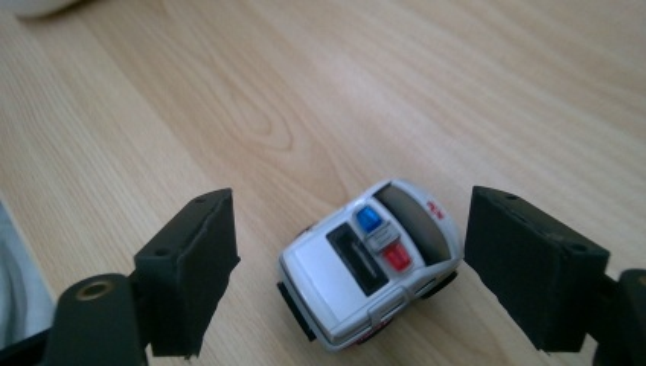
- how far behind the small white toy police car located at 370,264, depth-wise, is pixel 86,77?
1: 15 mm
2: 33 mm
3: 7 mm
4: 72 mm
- 4
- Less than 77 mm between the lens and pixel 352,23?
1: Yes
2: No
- 2
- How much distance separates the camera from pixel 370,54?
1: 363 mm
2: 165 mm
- 2
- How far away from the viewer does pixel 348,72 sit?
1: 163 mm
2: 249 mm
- 1
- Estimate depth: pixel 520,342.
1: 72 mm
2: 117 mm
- 2
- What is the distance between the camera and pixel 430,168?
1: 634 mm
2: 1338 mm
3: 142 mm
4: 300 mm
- 3
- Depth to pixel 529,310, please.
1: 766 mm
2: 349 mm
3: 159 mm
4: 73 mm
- 4
